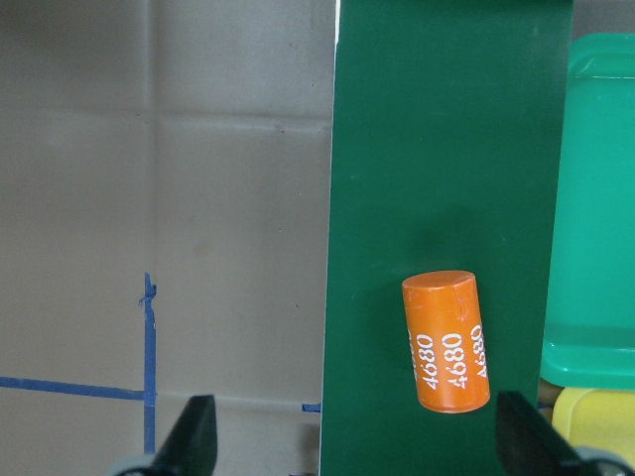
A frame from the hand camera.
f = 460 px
To point my fingers straight at the orange cylinder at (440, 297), up or down in my image?
Answer:
Up
How far apart sideways are the gripper tips and the orange cylinder, and in what direction?
Answer:
0.057 meters right
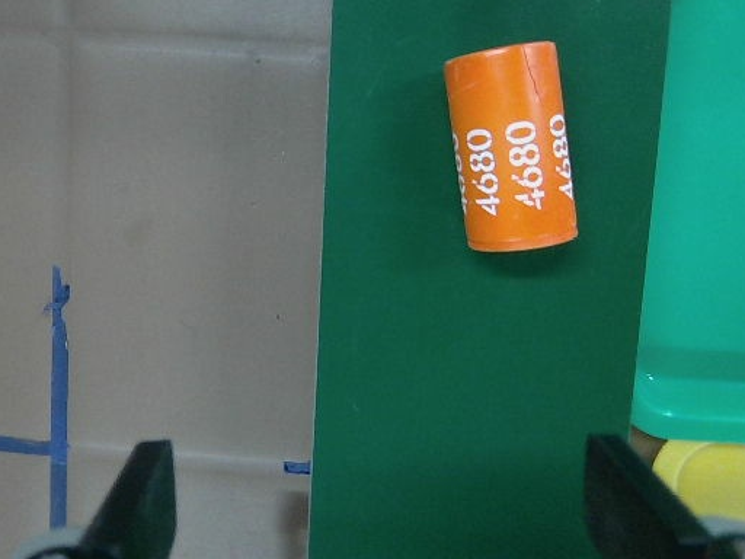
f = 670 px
To point my fingers straight at the orange cylinder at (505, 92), up or down in my image?
Answer:
Up
How far apart sideways are the gripper tips and the orange cylinder, and in what direction?
Answer:
0.060 meters right
